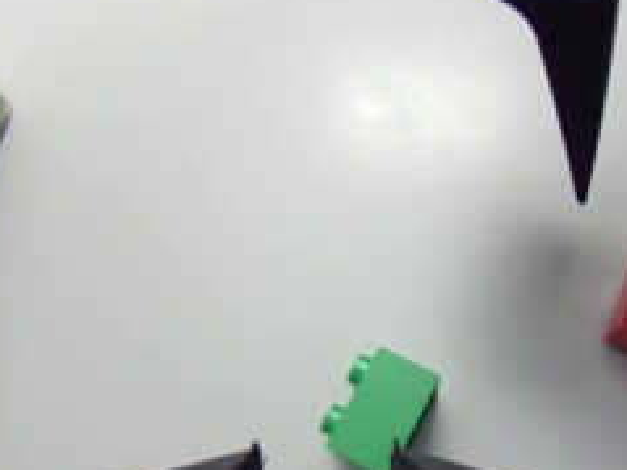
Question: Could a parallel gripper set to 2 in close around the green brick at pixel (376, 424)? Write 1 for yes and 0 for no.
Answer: 1

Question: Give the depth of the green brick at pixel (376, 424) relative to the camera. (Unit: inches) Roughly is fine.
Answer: 6 in.

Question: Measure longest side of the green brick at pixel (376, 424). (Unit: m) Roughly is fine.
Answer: 0.03 m.

